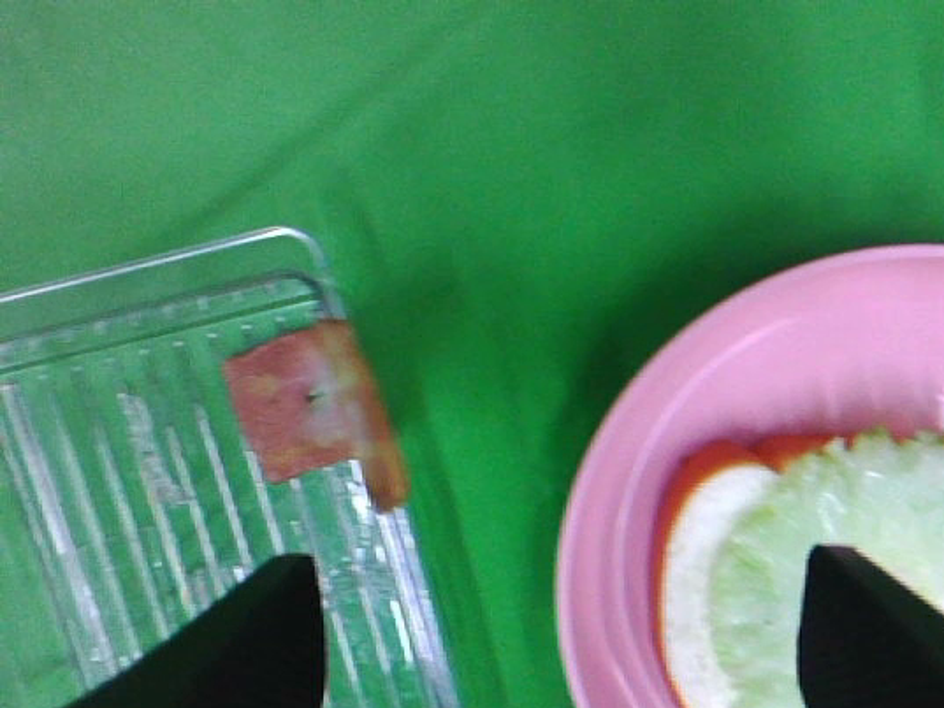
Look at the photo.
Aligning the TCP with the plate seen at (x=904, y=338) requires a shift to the right.
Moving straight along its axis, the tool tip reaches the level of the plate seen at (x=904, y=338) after 5.9in.
